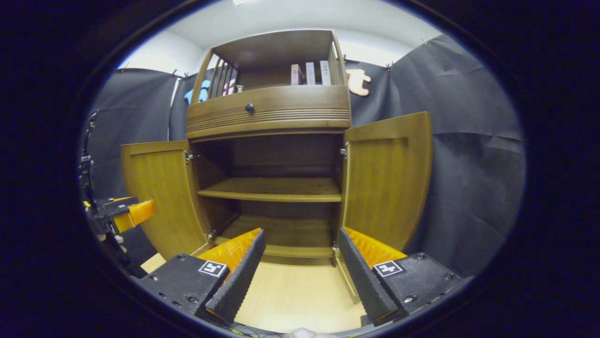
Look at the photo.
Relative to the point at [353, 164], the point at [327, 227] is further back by forty-one centimetres.
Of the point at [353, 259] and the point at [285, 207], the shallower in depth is the point at [353, 259].
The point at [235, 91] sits seventy-five centimetres from the camera.
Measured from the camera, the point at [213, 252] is nine centimetres away.
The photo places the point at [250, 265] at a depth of nine centimetres.
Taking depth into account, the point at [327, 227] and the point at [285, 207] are twenty-nine centimetres apart.
